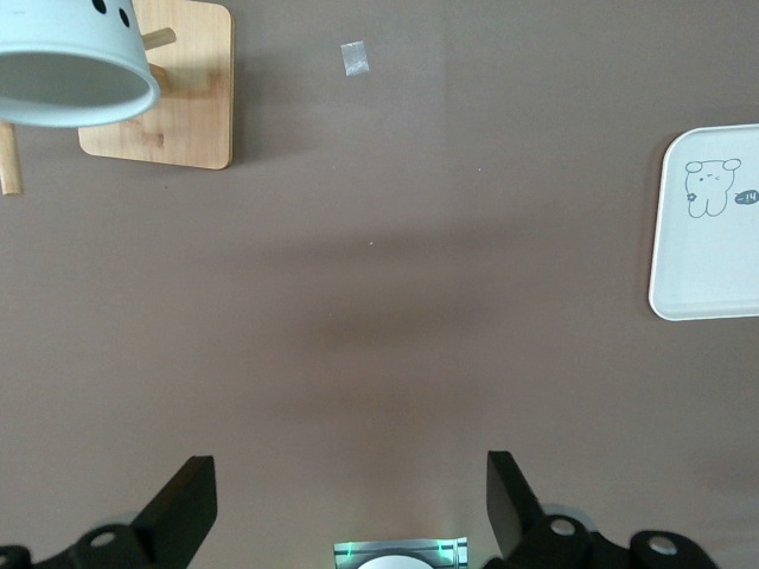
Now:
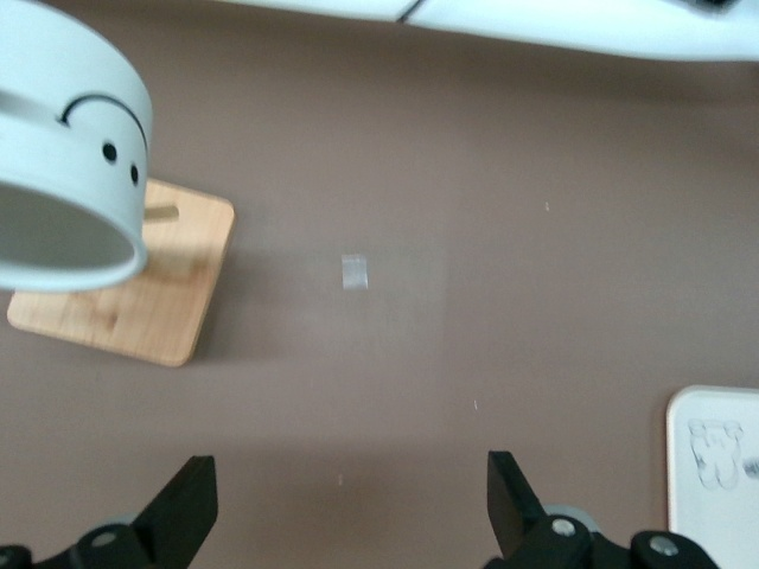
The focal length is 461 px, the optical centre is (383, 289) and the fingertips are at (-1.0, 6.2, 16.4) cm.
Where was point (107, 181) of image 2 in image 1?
[105, 30]
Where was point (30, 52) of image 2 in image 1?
out of view
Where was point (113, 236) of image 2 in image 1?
[127, 75]
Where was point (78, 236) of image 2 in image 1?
[101, 79]
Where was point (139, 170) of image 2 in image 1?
[126, 11]
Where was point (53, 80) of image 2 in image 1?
out of view
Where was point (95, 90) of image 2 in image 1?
out of view
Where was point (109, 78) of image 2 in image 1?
out of view
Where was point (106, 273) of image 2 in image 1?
[135, 102]
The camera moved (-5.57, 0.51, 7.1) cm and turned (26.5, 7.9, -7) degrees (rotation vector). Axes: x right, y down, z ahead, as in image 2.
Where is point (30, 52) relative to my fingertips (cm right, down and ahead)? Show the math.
Match in image 1: out of view, so can't triangulate
Depth ≈ 16.6 cm
Right of the camera = (x - centre x) × depth / focal length = (30 - 383) × 16.6 / 461 = -12.7 cm
Down from the camera = (y - centre y) × depth / focal length = (52 - 289) × 16.6 / 461 = -8.5 cm
Offset = (right, down, depth) - fingertips = (-12.7, -8.5, 16.6) - (-1.0, 6.2, 16.4) = (-11.7, -14.7, 0.2) cm
Between the fingers? no
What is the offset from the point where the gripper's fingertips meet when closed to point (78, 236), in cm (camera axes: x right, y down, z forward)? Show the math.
Match in image 1: (101, 79)
Lens distortion: small, but the point shifts too little to triangulate reliably
Depth ≈ 21.8 cm
Right of the camera ≈ -14.6 cm
Down from the camera ≈ -2.6 cm
Offset = (right, down, depth) - fingertips = (-14.6, -2.6, 21.8) - (-1.0, 6.2, 16.4) = (-13.6, -8.8, 5.4) cm
Between the fingers? no
